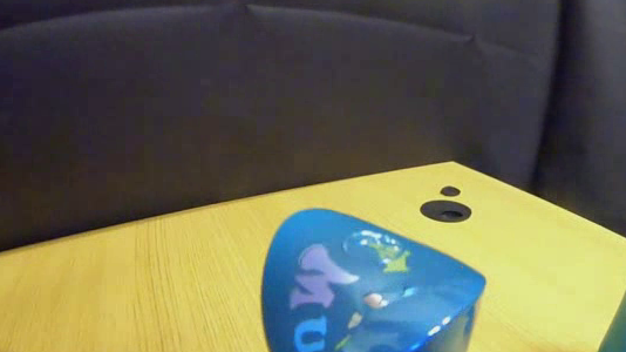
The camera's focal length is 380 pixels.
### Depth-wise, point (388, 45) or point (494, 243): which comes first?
point (494, 243)

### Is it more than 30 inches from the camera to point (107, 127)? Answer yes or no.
no

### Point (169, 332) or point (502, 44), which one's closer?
point (169, 332)

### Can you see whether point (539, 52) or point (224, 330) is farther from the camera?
point (539, 52)

